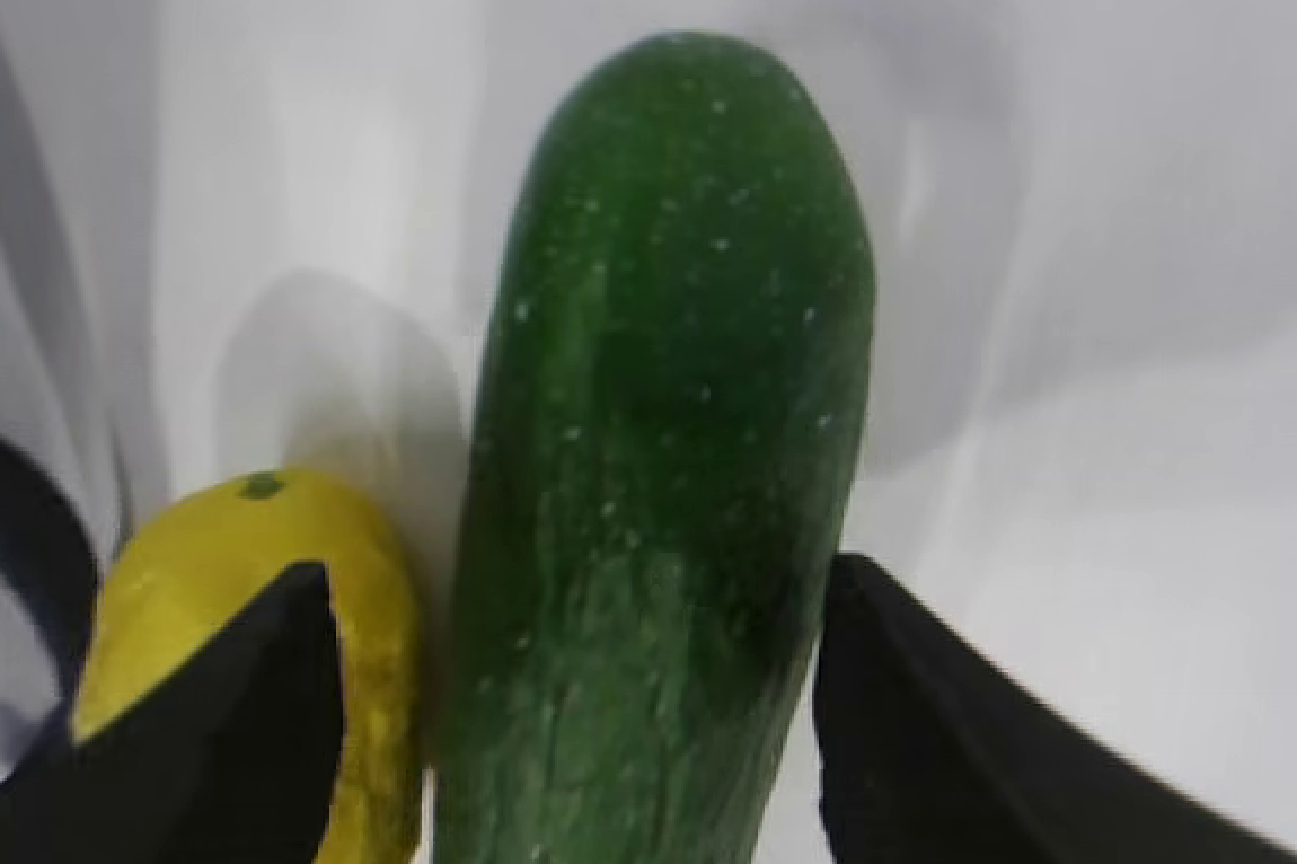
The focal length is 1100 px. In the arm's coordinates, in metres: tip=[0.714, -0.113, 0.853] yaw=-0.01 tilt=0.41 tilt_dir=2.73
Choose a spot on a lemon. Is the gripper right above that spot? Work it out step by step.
Lemon: pixel (368, 682)
Spot straight below the gripper: (691, 483)
Gap right in the image ≈ -0.044 m
Gap up in the image ≈ -0.030 m
Image right, in the arm's axes = (cos(yaw), sin(yaw)) = (cos(-0.01), sin(-0.01)) = (1.000, -0.010)
Image up, in the arm's axes = (-sin(yaw), cos(yaw)) = (0.010, 1.000)
Move = gap right × image right + gap up × image up = -0.044 × (1.000, -0.010) + (-0.030) × (0.010, 1.000) = (-0.044, -0.030) m
Target = tip + move = (0.714, -0.113) + (-0.044, -0.030) = (0.670, -0.143) m
Distance to move = √((-0.044)² + (-0.030)²) = 0.053 m
Lined up (within 0.02 m)? 0.053 ≥ 0.02, so no
